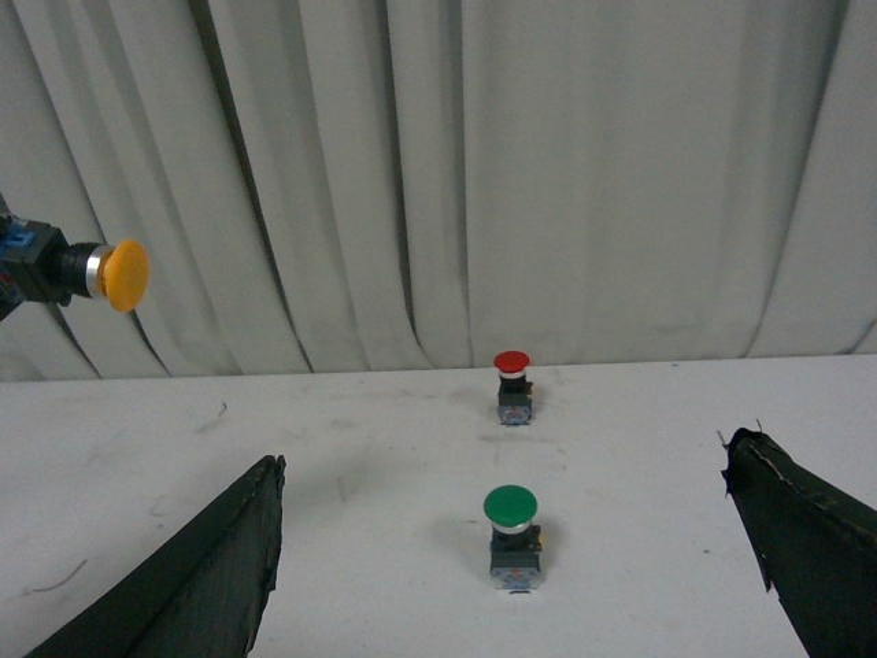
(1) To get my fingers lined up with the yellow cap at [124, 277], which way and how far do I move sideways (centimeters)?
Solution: Left 17.9 cm
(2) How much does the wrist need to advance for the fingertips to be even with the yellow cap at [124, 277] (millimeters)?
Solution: 192 mm
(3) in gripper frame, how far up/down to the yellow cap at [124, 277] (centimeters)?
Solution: Down 4.9 cm
